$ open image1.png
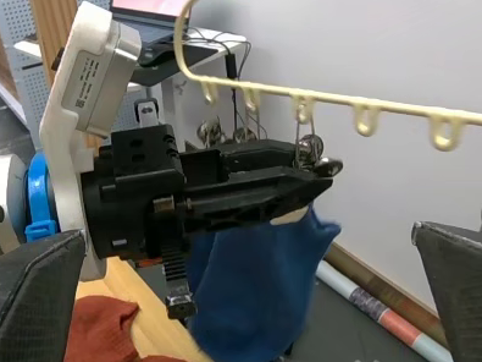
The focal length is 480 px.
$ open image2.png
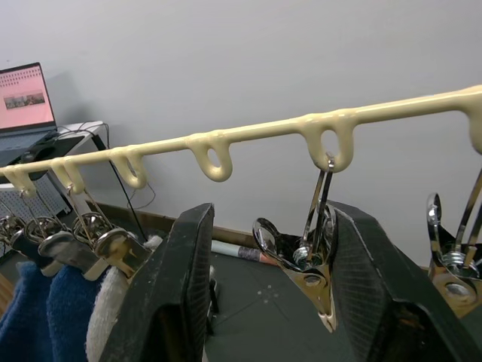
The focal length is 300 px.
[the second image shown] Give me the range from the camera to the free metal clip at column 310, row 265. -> around 10 centimeters
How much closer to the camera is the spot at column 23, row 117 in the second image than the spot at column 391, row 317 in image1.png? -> 20 centimeters
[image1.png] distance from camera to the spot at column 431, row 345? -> around 116 centimeters
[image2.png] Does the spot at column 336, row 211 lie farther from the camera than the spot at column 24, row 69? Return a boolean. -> false
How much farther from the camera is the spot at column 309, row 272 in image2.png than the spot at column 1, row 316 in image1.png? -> 3 centimeters
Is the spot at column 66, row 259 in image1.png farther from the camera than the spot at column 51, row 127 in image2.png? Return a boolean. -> false
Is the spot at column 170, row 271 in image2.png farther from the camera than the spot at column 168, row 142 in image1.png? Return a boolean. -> false
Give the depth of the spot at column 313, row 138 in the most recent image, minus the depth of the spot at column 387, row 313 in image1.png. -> -113 centimeters
